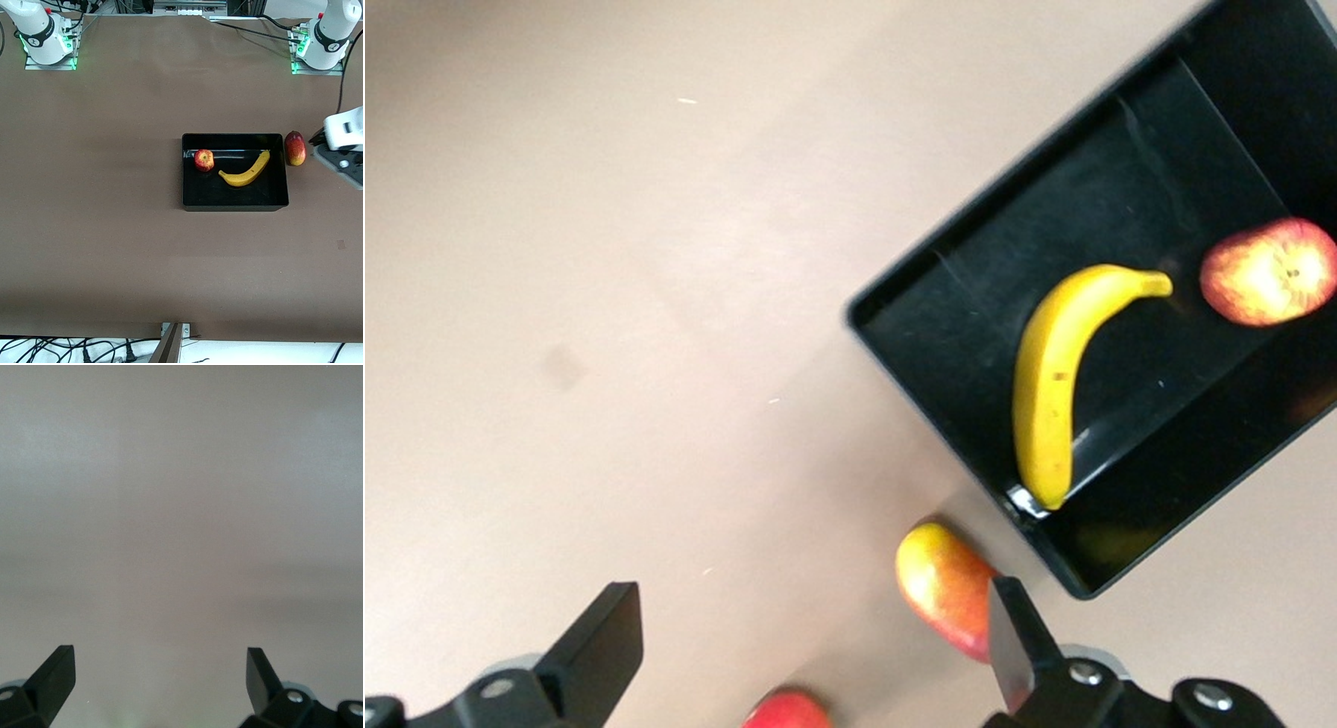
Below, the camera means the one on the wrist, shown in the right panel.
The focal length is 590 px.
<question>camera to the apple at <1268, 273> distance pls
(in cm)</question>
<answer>Roughly 38.2cm.</answer>
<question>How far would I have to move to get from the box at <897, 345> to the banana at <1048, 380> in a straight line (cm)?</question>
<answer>Roughly 11.2cm.</answer>
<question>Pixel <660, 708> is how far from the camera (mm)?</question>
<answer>Roughly 474mm.</answer>
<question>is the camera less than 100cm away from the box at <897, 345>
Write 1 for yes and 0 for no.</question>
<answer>1</answer>
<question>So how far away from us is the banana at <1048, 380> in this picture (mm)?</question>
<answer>Roughly 412mm.</answer>
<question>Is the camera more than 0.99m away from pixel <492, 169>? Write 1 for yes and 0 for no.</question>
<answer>0</answer>
